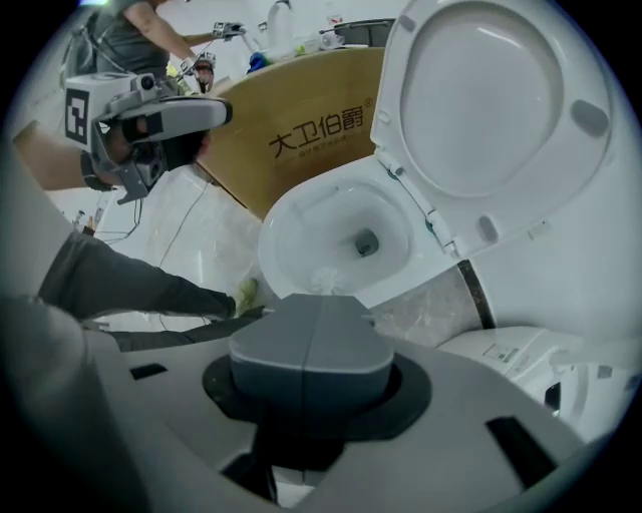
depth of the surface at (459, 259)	254 mm
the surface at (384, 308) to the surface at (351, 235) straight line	355 mm
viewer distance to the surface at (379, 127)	278 mm
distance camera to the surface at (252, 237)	862 mm
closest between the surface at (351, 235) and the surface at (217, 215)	the surface at (351, 235)
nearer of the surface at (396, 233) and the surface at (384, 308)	the surface at (396, 233)
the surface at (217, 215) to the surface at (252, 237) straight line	406 mm
